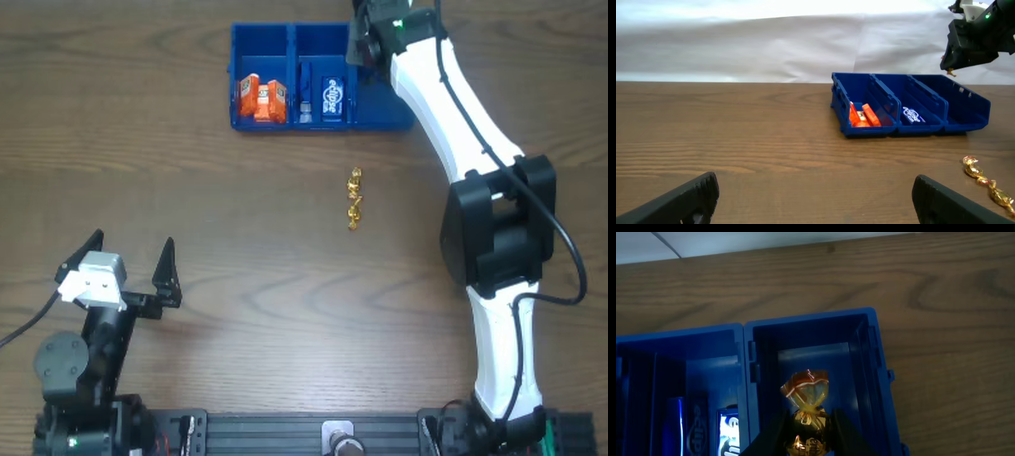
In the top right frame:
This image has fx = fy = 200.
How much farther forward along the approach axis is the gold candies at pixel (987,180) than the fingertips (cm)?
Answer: About 18.4 cm.
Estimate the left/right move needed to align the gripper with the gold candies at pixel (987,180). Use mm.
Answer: Around 269 mm to the right.
